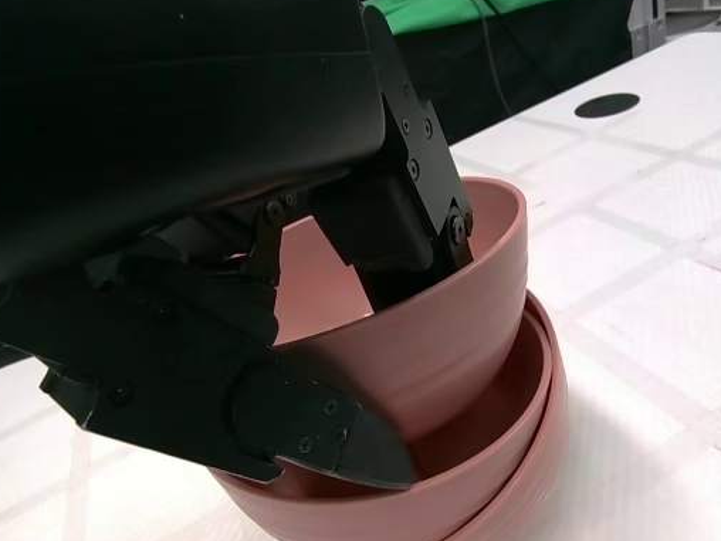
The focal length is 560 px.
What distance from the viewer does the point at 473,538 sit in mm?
156

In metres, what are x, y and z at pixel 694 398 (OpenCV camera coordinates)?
(0.137, 0.052, 0.220)

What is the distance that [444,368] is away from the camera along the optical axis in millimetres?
130

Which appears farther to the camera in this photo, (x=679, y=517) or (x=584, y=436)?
(x=584, y=436)

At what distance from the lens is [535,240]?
0.365 metres

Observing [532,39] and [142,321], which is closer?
[142,321]

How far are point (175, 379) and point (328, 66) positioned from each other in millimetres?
53

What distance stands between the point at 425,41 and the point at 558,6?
0.234m

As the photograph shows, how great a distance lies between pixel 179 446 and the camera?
0.295 feet

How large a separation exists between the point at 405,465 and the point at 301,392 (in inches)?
1.59

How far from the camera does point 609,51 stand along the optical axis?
899mm

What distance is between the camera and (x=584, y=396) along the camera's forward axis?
240mm

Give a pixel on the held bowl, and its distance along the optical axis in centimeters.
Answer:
[422, 338], 12.3 centimeters

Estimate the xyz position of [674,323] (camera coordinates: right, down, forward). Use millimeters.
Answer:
(151, 25, 260)

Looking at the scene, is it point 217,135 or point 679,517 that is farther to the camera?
point 679,517

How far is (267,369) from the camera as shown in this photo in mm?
100

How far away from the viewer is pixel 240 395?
3.76 inches

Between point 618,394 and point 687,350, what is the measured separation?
0.040 meters
